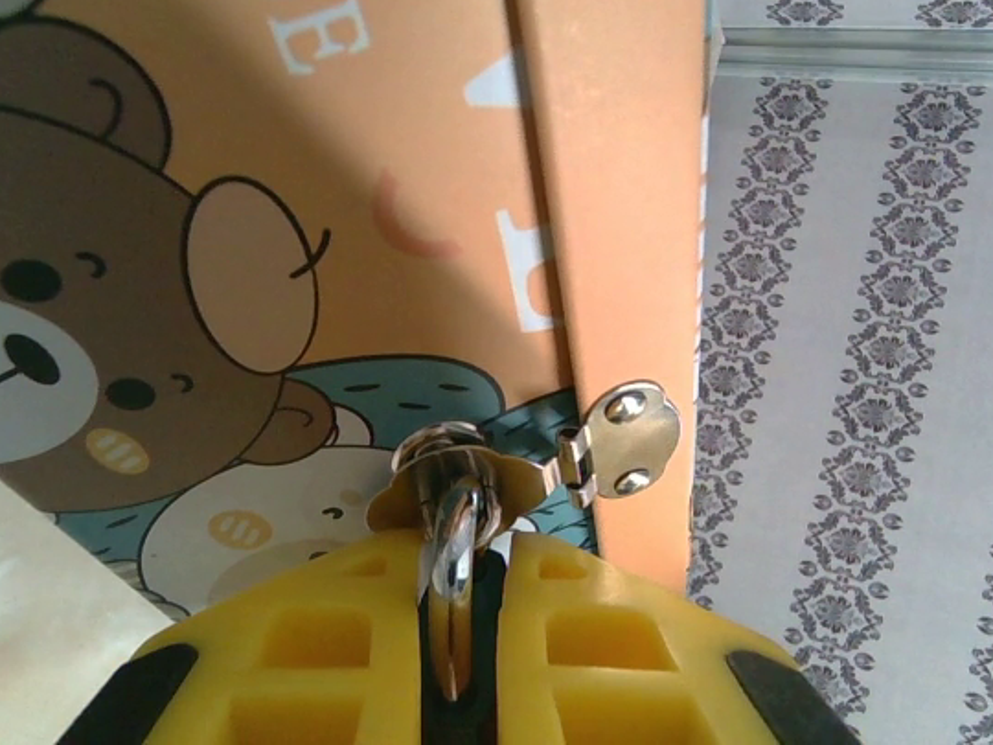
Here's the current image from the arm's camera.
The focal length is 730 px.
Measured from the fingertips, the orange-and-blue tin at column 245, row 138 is 6.2 cm away.
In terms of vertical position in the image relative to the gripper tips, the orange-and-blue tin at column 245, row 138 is further up.
